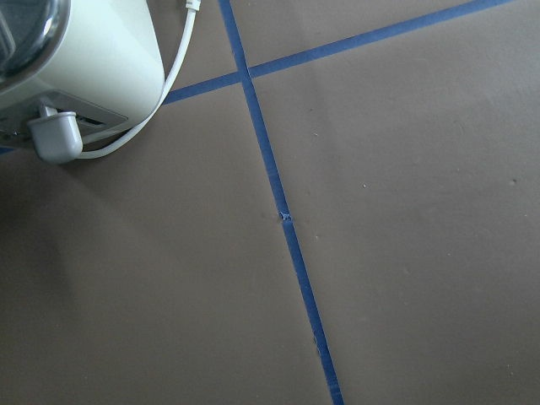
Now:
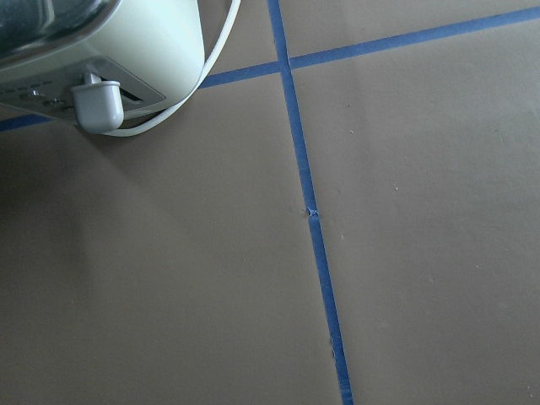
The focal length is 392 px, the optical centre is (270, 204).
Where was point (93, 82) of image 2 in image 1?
[48, 114]
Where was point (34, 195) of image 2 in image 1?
[9, 224]
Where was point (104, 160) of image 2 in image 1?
[75, 183]
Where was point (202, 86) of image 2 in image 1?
[166, 102]
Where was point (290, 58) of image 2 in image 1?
[250, 68]
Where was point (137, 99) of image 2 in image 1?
[99, 122]
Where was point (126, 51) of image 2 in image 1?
[77, 81]
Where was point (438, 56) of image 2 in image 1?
[393, 54]
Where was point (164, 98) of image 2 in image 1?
[126, 119]
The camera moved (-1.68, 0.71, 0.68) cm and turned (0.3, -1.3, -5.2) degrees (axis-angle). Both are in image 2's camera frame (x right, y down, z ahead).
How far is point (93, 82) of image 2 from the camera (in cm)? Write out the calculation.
In image 1: (48, 114)
Lens distortion: small
Without the rotation = (48, 114) rotated by (-0.3, 1.3, 5.2) degrees = (69, 98)
Parallax in x = 69 - 93 = -24 px
Pixels from centre = 69 - 270 = -201 px
Depth = (focal length × move right - pixels from centre × move ahead) / parallax = (392 × (-1.68) - (-201) × 0.68) / (-24) = (-658.56 - (-136.68)) / (-24) = -521.88 / (-24) = 21.7 cm
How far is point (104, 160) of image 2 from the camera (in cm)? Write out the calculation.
In image 1: (75, 183)
Lens distortion: small
Without the rotation = (75, 183) rotated by (-0.3, 1.3, 5.2) degrees = (89, 168)
Parallax in x = 89 - 104 = -15 px
Pixels from centre = 89 - 270 = -181 px
Depth = (focal length × move right - pixels from centre × move ahead) / parallax = (392 × (-1.68) - (-181) × 0.68) / (-15) = (-658.56 - (-123.08)) / (-15) = -535.48 / (-15) = 35.7 cm
